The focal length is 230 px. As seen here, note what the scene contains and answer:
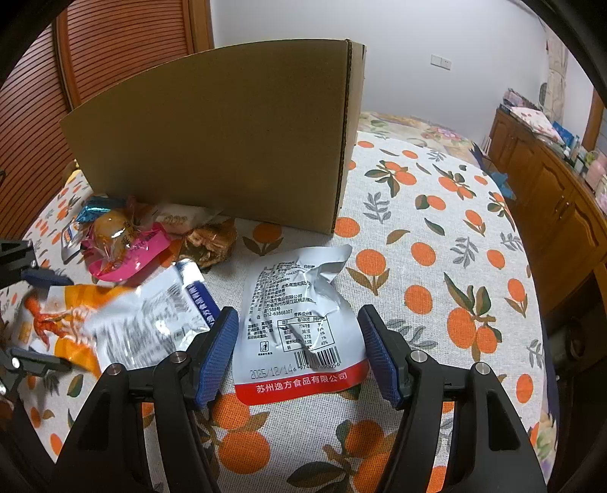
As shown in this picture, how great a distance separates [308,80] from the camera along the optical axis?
0.08 m

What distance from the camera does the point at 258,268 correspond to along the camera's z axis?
5.56 inches

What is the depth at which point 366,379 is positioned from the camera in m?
0.10

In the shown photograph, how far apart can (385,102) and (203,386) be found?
84.24 inches

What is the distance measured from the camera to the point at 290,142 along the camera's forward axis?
0.11 meters

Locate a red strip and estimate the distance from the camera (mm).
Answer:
[302, 383], 99 mm

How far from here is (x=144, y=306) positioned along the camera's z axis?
0.11 m

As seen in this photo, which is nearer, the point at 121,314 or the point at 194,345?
the point at 194,345

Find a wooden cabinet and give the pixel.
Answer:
(550, 190)

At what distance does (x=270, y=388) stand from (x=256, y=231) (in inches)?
4.19

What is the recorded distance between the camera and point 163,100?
100mm

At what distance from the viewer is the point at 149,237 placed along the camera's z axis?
0.15m

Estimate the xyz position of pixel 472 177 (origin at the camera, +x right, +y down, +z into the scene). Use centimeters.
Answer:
(21.6, -9.1, 21.8)

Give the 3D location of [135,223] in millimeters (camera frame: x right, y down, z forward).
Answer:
(-149, -25, 177)

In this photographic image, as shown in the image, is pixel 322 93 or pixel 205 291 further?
pixel 205 291

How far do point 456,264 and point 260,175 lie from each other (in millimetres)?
150

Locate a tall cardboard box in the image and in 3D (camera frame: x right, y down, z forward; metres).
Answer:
[228,144], at (-0.040, -0.061, 0.121)

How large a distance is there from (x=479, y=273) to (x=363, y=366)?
116 mm

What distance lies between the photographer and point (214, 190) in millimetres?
155

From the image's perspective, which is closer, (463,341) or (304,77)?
(304,77)
